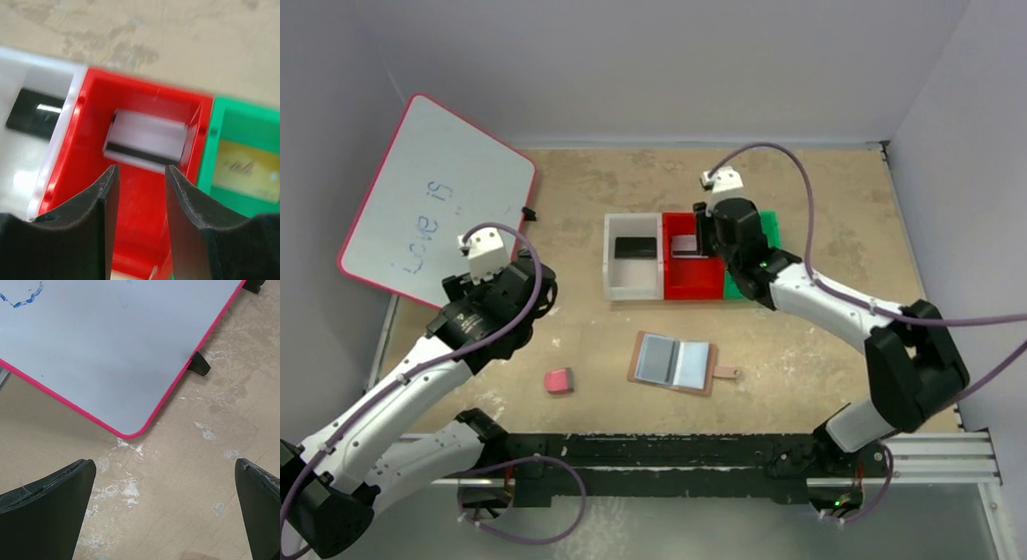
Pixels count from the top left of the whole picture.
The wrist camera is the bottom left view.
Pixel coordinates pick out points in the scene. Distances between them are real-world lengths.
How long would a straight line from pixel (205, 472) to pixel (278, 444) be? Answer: 10.0 cm
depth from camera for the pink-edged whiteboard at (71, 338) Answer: 25.3 cm
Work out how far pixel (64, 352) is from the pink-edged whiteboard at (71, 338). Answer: 1.5 cm
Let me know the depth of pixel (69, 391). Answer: 26.4 cm
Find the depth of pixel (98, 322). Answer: 26.0 cm
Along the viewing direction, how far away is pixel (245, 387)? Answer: 32.1 cm
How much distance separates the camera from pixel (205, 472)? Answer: 30.7 cm
